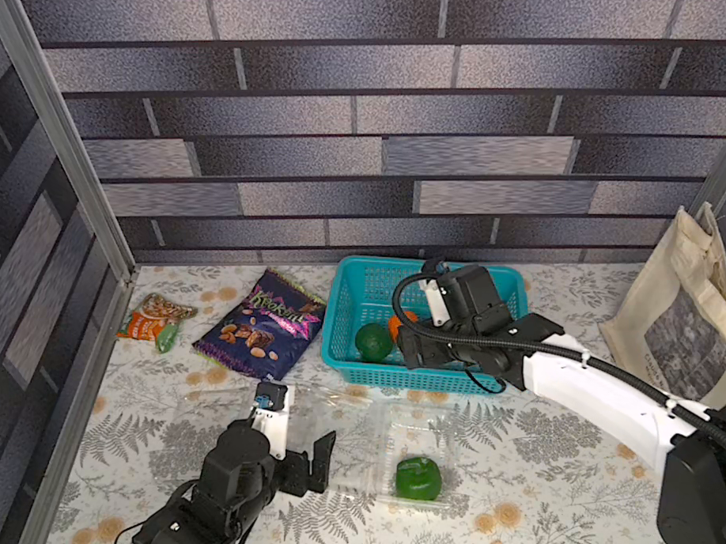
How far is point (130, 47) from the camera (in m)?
0.91
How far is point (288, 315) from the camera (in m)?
1.08
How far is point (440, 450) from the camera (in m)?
0.97
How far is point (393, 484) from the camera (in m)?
0.90
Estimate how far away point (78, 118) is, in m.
1.00
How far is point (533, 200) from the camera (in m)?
1.16
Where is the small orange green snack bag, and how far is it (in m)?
(157, 319), 1.091 m
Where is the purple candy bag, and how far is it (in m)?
(266, 332), 1.055 m
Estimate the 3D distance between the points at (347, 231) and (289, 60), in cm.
37.5
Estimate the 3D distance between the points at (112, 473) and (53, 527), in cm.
11.0
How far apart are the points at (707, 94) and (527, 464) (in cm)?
70.9
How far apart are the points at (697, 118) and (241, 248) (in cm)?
91.3
